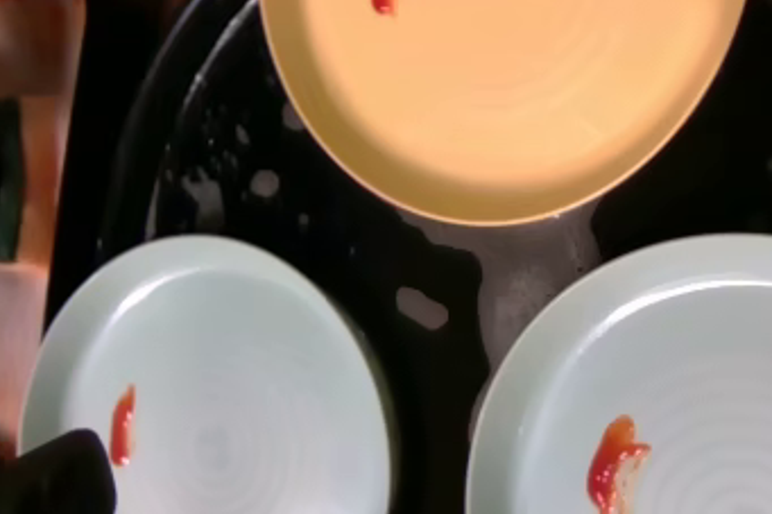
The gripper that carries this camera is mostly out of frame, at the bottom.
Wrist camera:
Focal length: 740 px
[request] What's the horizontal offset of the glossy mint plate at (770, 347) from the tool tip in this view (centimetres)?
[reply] 9.2 centimeters right.
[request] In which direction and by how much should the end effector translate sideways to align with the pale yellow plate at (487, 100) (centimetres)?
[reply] 0.7 centimeters right.
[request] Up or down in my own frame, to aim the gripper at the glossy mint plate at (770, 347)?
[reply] Down.
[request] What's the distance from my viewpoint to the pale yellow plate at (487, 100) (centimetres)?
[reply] 26.7 centimeters.
